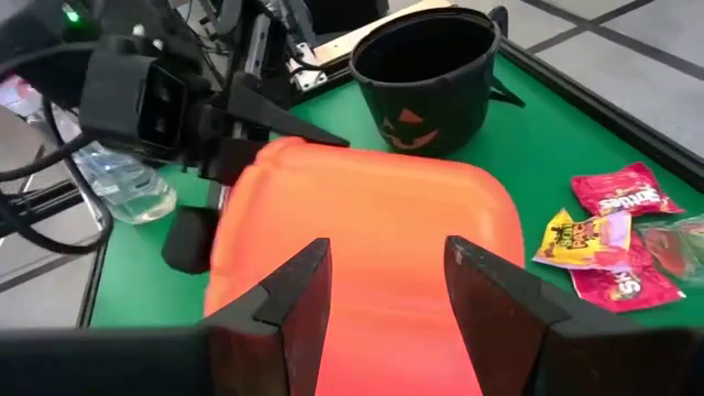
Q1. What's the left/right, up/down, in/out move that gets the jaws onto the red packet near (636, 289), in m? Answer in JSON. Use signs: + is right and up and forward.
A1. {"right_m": 0.239, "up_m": -0.129, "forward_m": 0.166}

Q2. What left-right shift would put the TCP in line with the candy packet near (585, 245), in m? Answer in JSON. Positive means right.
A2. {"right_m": 0.207}

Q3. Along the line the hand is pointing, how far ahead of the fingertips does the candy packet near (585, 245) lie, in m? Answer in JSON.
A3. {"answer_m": 0.197}

